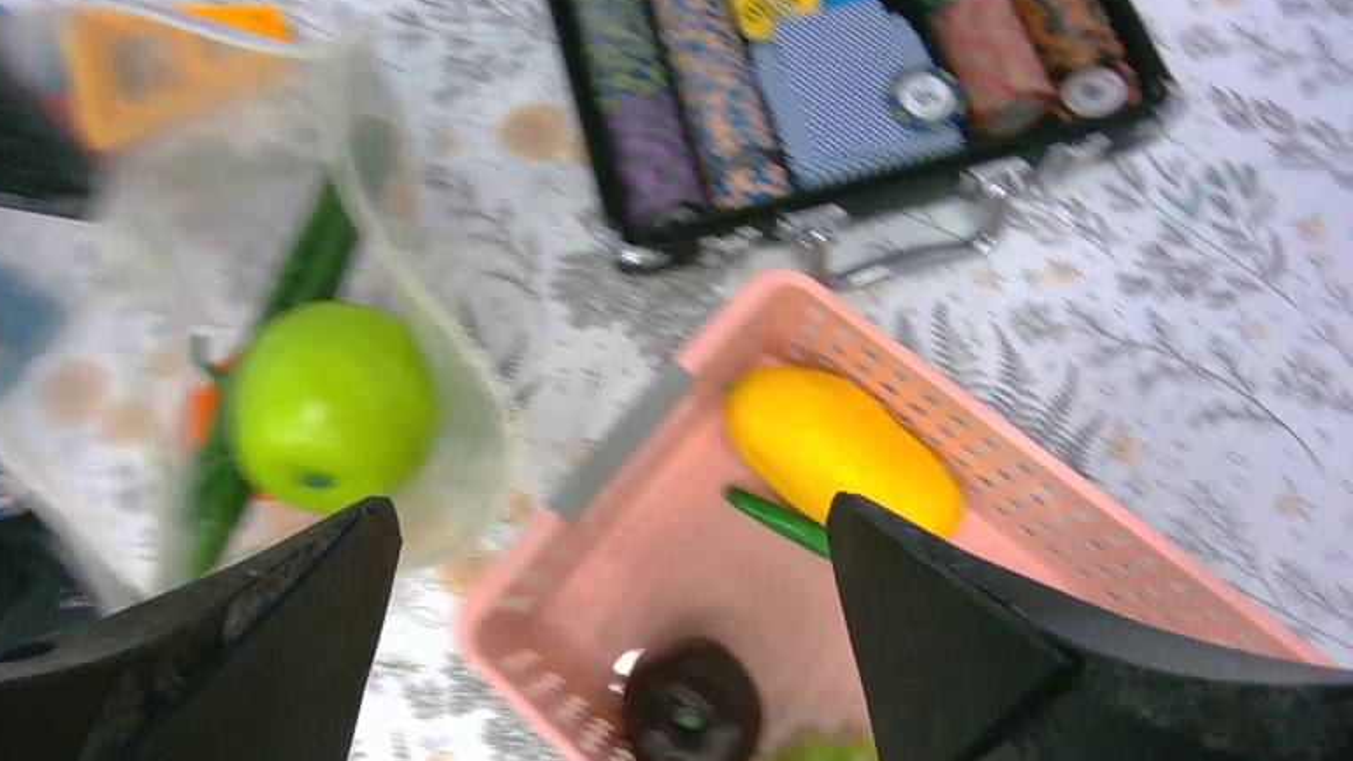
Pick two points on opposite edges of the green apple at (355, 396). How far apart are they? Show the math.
Real size ≈ 7.4 cm
Endpoints: (230, 437), (429, 372)
Size in the image = sqrt((429 - 230)^2 + (437 - 372)^2) = 209 px
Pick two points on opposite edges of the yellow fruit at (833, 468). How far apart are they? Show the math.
Real size ≈ 5.8 cm
Endpoints: (796, 509), (886, 412)
Size in the image = sqrt((886 - 796)^2 + (509 - 412)^2) = 132 px
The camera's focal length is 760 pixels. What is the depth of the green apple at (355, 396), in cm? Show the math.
Distance = focal length * real size / size in the image = 760 * 7.4 / 209 = 26.9 cm
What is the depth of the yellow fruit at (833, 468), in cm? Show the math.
Distance = focal length * real size / size in the image = 760 * 5.8 / 132 = 33.4 cm
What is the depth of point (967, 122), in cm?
39.9
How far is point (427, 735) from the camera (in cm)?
36.8
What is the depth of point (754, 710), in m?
0.309
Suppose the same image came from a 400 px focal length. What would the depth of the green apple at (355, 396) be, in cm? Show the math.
Distance = focal length * real size / size in the image = 400 * 7.4 / 209 = 14.2 cm
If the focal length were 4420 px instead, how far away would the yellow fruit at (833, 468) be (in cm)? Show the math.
Distance = focal length * real size / size in the image = 4420 * 5.8 / 132 = 194.2 cm
